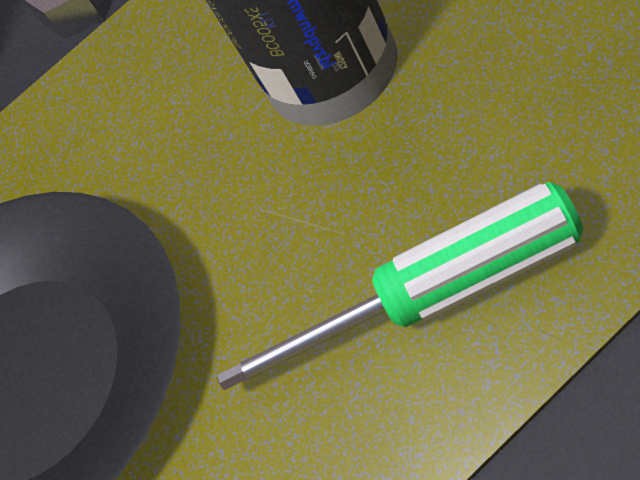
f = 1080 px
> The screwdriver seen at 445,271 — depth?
Estimated at 368 mm.
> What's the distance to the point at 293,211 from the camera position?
I'd say 435 mm.
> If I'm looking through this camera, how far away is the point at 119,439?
390 mm, roughly.
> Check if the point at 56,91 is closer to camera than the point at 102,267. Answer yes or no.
No.
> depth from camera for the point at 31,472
That's 410 mm.
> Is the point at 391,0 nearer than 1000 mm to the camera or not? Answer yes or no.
Yes.
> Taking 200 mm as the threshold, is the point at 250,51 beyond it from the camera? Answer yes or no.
Yes.
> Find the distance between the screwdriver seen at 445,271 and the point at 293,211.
About 88 mm.
